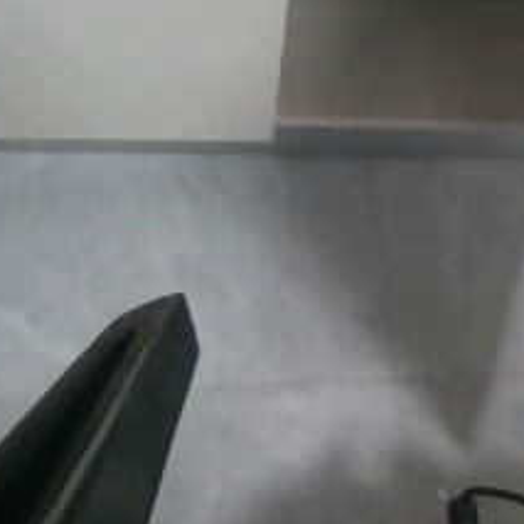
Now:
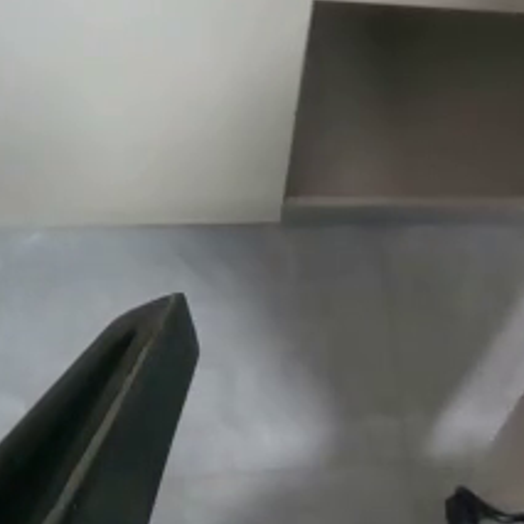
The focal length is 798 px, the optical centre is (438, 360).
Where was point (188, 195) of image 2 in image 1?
[184, 108]
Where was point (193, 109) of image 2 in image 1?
[189, 10]
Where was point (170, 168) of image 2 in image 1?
[167, 76]
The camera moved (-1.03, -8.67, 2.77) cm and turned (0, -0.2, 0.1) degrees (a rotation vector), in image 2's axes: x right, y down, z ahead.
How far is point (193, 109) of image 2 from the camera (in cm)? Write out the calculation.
Same point in image 1: (189, 10)
Lens distortion: too large to triangulate
Depth by eye ≈ 58.5 cm
